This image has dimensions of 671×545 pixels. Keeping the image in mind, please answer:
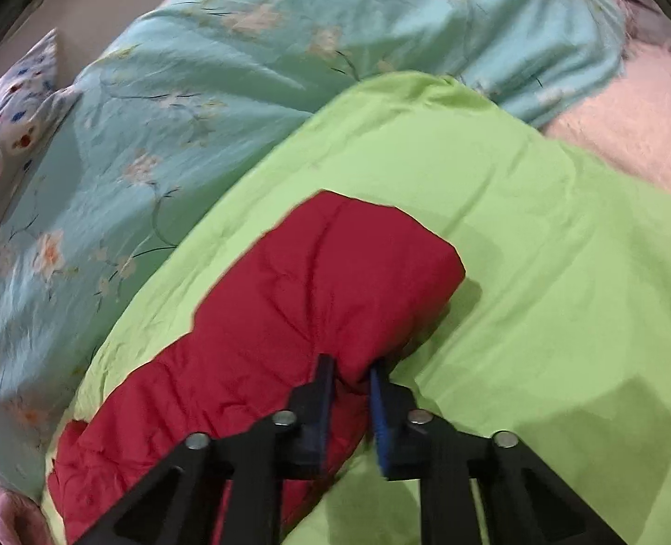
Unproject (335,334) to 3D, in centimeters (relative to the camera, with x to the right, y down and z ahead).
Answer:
(0.0, 2.5, 11.6)

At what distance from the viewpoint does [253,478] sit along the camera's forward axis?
0.169ft

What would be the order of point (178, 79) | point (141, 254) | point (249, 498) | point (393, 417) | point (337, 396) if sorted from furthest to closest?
point (141, 254) > point (178, 79) > point (337, 396) > point (393, 417) > point (249, 498)

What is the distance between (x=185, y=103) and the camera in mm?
230

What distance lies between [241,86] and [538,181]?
284mm

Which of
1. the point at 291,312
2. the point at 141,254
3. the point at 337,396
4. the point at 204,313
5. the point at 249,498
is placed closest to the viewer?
the point at 249,498

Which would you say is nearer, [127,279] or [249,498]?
[249,498]

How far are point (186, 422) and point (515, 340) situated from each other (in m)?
0.18

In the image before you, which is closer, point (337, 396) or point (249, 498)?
point (249, 498)

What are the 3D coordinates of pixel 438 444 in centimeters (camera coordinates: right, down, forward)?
(2.7, 4.5, 6.1)

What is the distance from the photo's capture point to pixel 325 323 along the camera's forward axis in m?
0.12

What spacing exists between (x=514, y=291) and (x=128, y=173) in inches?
13.81

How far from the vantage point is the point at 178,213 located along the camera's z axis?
10.60 inches

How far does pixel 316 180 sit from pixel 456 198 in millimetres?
116

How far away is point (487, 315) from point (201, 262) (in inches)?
9.67

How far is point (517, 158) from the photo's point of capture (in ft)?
0.51

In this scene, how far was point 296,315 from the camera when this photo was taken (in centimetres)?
12.8

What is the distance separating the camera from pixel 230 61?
222 millimetres

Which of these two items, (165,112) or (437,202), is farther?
(165,112)

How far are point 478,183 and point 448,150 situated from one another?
3.7cm

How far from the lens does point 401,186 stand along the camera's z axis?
7.28 inches

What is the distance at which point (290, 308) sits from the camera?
131mm

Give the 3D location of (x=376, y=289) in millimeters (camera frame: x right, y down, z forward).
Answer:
(17, 7, 113)
